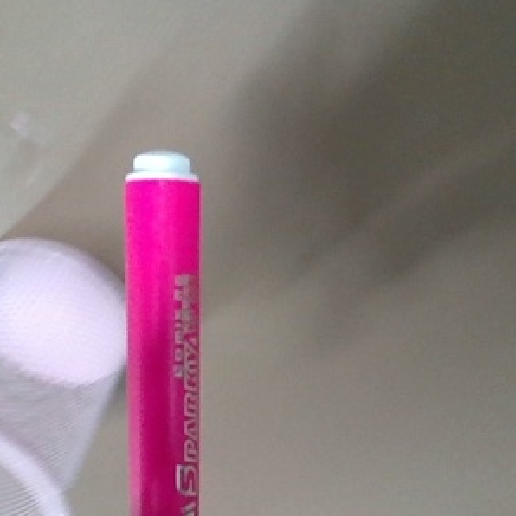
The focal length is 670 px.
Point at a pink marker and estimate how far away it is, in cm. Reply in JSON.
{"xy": [161, 187], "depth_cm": 12.4}
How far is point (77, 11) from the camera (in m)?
0.212
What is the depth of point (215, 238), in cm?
25.6
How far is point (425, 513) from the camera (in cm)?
33.4
